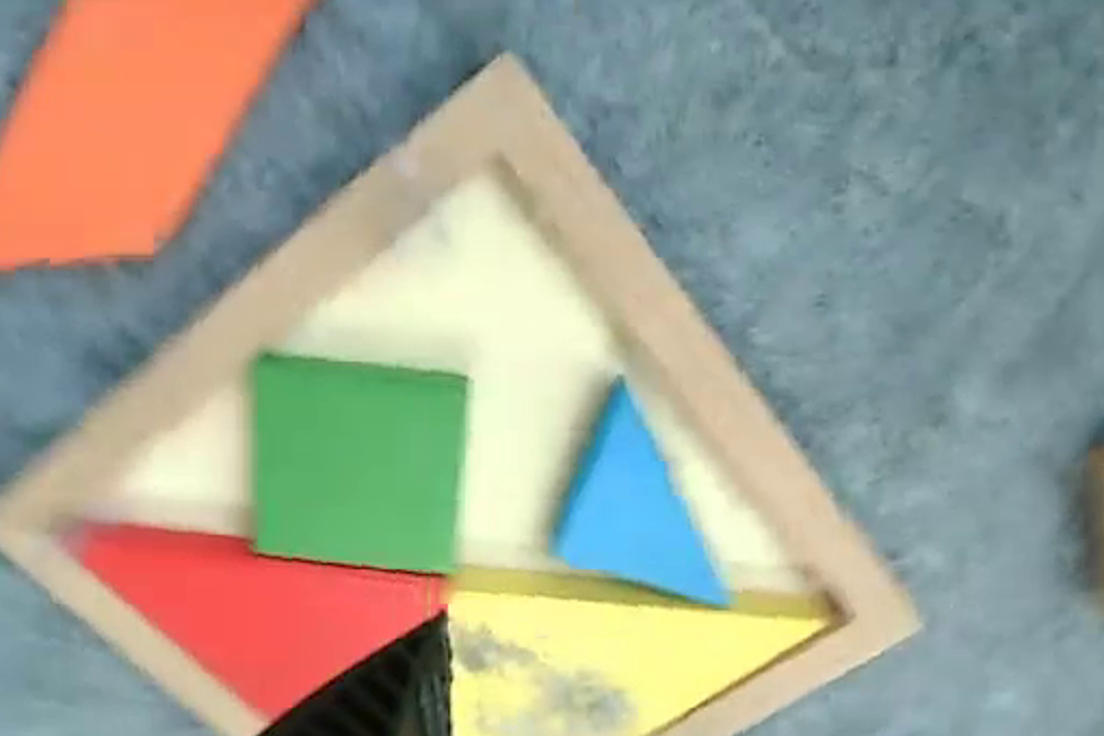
To push the orange parallelogram out of the shot without it ever being centred, should the camera turn right or left?
A. right
B. left
A
Should the operator aim the camera further left or right to frame the orange parallelogram in the middle?
A. left
B. right
A
If you cut the photo vertically between the yellow triangle at (641, 674) and the red triangle at (252, 618), would the red triangle at (252, 618) be on the left-hand piece?
A. yes
B. no
A
In this photo, which edge of the yellow triangle at (641, 674) faces toward the green square: left or right?
A. right
B. left
B
After turning this image a quarter turn counterclockwise, is the light blue triangle at (635, 507) above or below the red triangle at (252, 618)?
A. above
B. below
A
If you cut the photo in half but wanted to keep the green square, which half would you keep, right or left?
A. right
B. left
B
